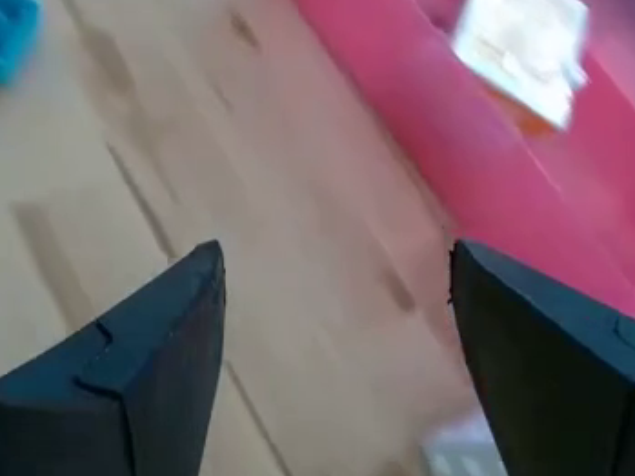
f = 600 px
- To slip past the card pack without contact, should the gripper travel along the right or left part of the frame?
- Left
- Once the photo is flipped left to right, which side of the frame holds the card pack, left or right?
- Left
